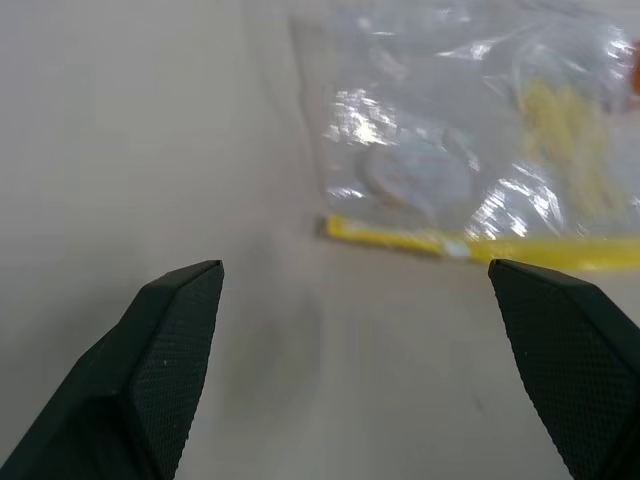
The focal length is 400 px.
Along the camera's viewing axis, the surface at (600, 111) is 260 mm out.
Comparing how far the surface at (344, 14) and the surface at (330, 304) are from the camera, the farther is the surface at (344, 14).
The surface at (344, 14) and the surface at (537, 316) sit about 199 mm from each other.
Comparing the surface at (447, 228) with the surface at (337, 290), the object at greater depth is the surface at (447, 228).
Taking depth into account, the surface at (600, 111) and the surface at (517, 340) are 249 mm apart.
